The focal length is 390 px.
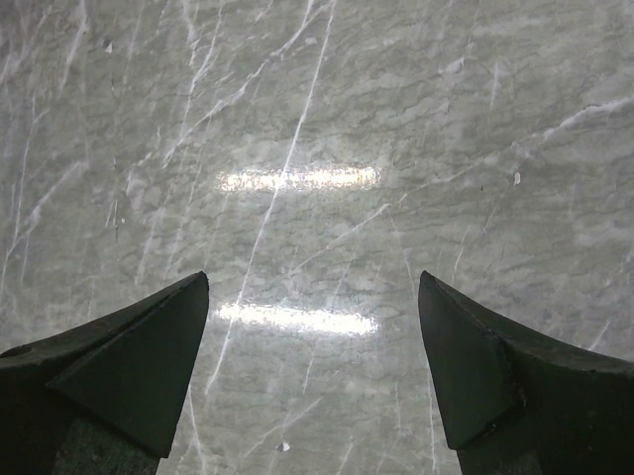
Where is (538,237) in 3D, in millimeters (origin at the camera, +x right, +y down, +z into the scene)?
(132, 2, 240)

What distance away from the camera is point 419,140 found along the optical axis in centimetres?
26.3

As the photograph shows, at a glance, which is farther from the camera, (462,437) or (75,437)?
(462,437)

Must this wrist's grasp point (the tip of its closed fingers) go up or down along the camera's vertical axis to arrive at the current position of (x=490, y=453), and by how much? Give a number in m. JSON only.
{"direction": "down", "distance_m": 0.028}

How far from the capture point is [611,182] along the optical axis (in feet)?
0.74

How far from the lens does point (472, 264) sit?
254mm

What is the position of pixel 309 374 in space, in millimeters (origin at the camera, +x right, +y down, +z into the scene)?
(-12, 107, 299)

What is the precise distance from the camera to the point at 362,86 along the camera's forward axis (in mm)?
274

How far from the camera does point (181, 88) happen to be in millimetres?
328

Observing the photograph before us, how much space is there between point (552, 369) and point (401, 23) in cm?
26.1

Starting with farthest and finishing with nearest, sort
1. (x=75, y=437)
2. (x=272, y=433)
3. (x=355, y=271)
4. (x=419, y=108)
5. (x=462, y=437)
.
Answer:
(x=272, y=433) → (x=355, y=271) → (x=419, y=108) → (x=462, y=437) → (x=75, y=437)

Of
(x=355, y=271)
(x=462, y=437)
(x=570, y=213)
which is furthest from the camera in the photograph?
(x=355, y=271)

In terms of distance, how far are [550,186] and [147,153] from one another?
1.044 feet

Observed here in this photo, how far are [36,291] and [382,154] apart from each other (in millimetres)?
388

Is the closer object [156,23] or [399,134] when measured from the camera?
[399,134]

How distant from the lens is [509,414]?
0.242ft

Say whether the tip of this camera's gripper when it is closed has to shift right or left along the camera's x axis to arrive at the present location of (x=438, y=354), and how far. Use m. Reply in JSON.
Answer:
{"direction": "right", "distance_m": 0.041}

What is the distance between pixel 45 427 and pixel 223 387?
283 mm

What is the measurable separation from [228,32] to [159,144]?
111 millimetres

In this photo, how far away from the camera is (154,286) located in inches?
13.76

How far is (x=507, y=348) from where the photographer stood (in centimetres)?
7.9

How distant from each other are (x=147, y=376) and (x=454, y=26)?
10.39 inches

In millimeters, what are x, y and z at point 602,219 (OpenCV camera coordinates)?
(164, -10, 228)

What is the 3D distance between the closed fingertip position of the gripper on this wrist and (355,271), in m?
0.14

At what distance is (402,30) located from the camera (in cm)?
26.3

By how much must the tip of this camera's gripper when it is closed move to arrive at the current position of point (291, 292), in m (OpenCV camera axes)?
(-0.020, 0.026, 0.152)
